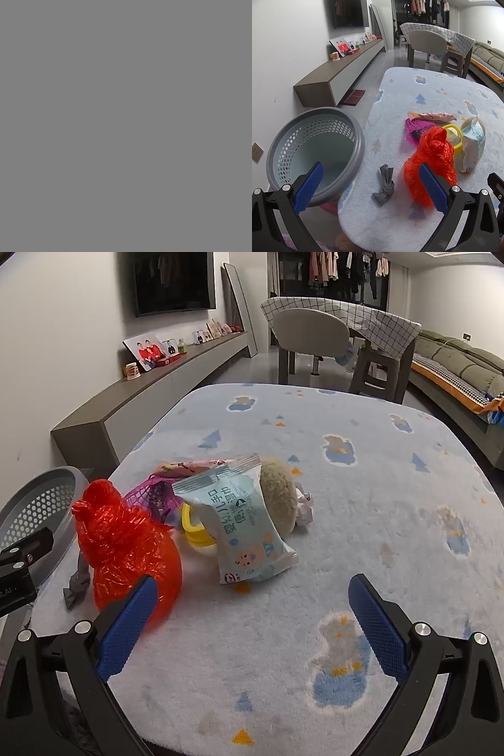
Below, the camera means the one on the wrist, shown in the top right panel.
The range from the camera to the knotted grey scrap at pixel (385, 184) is 175 millimetres.
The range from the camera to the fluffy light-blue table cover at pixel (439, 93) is 383 millimetres.
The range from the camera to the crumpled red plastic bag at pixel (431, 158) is 129 millimetres.
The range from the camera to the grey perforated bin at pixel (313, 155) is 376 millimetres.
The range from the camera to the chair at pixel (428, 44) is 825 millimetres.
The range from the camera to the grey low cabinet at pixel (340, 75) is 754 millimetres.
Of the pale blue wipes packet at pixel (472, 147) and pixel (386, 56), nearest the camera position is the pale blue wipes packet at pixel (472, 147).
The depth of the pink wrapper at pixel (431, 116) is 258 millimetres.
